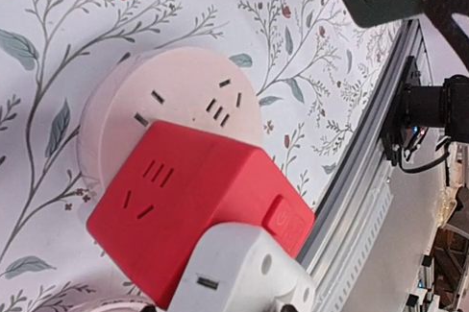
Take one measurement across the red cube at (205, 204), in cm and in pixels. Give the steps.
Actual span ≈ 6.0 cm
Endpoints: (125, 273), (265, 154)
Apparent span = sqrt((265 - 125)^2 + (273 - 154)^2) = 184 px
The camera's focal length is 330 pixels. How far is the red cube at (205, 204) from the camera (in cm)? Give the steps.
Distance from the camera = focal length * actual span / apparent span = 330 * 6.0 / 184 = 10.8 cm
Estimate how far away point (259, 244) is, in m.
0.08
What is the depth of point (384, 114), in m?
0.39
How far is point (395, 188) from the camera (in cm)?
44.7
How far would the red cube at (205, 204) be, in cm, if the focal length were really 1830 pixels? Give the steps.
Distance from the camera = focal length * actual span / apparent span = 1830 * 6.0 / 184 = 59.7 cm
